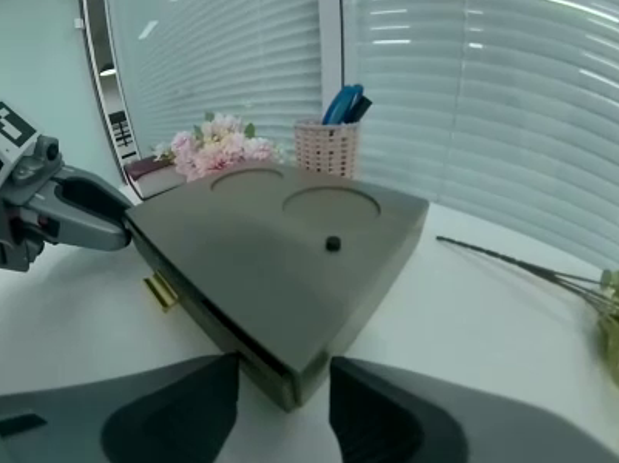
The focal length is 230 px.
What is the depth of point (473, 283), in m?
0.167
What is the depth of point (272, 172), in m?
0.272
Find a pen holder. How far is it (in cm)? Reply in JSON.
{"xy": [324, 148], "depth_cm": 26.4}
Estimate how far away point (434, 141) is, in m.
0.274
